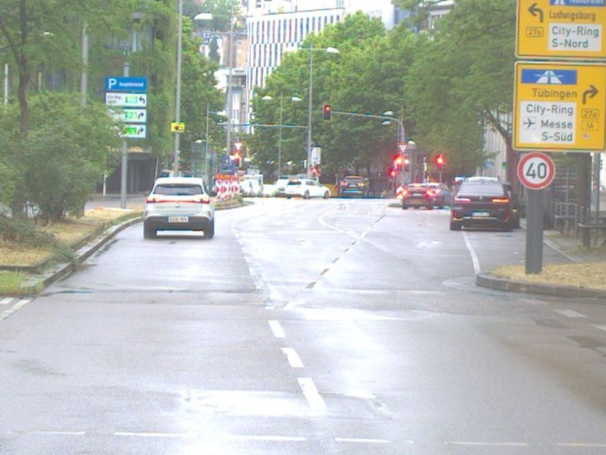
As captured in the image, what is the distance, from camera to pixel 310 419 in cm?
1818

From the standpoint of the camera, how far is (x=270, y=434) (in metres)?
17.0

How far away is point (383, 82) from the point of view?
42.1 metres

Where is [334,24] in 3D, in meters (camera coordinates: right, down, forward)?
(0.49, -3.21, 41.68)

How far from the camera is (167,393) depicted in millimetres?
20309

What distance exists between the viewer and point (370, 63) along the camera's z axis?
138 feet

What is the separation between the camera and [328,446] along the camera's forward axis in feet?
53.5

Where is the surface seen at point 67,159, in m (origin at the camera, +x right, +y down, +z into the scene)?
(-4.98, -1.43, 55.29)

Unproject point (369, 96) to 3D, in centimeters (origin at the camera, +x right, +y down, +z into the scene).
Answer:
(107, -209, 4217)

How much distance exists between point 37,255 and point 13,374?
22078mm

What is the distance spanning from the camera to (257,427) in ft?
57.5

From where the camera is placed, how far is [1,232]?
48.2m

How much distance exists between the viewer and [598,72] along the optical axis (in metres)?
41.8
